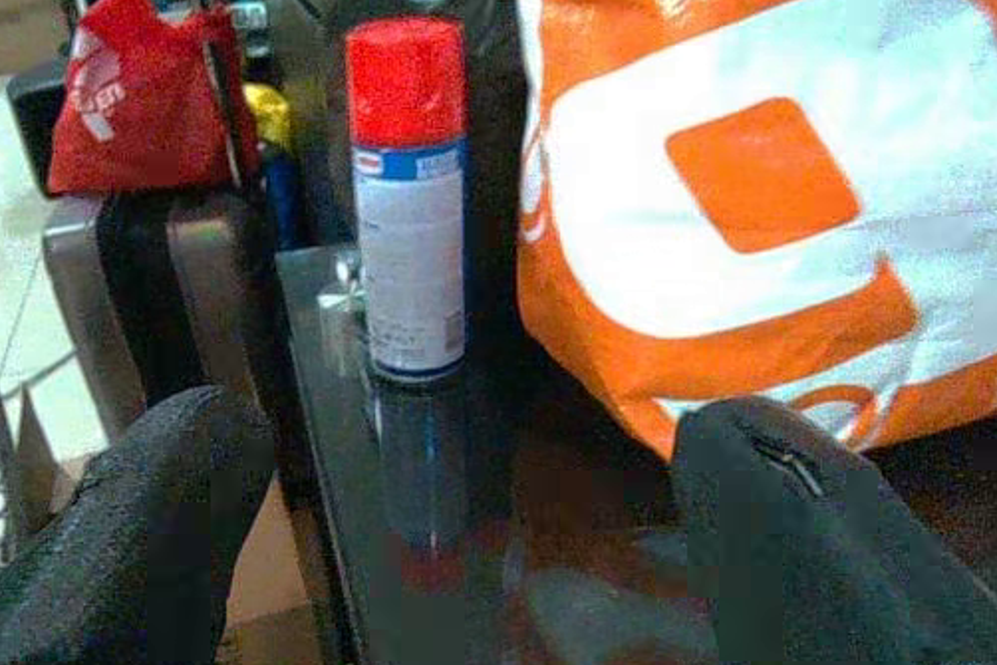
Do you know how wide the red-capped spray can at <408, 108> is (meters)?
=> 0.054 meters
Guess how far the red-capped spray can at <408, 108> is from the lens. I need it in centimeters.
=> 36.2 centimeters
